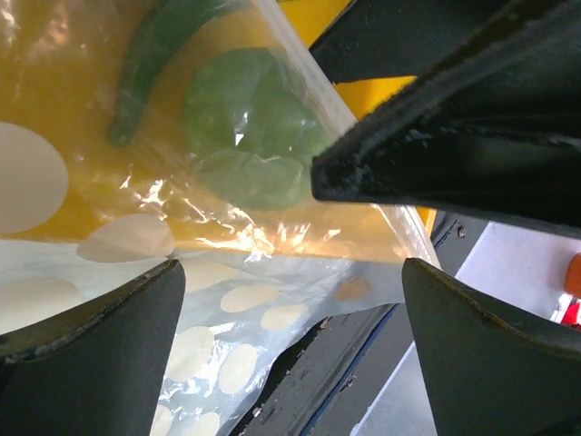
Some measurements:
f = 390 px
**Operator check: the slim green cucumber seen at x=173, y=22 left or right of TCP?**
Looks like left.

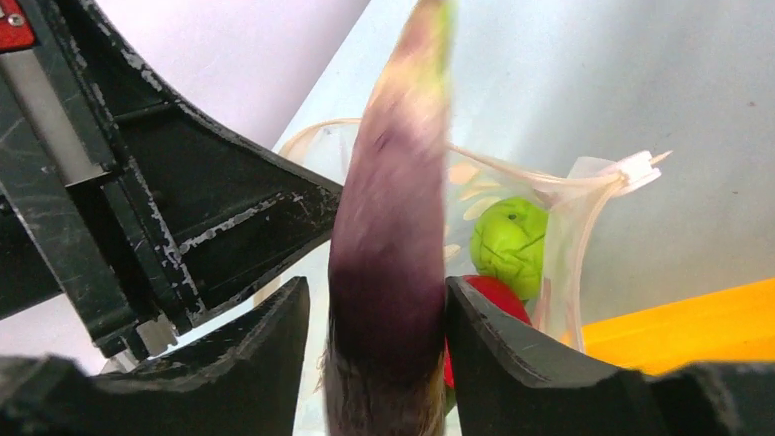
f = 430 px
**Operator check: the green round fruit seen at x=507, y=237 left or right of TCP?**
Looks like right.

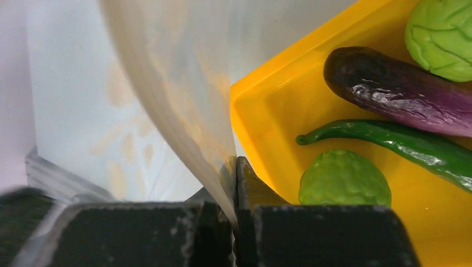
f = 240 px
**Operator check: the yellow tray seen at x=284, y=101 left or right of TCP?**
Looks like right.

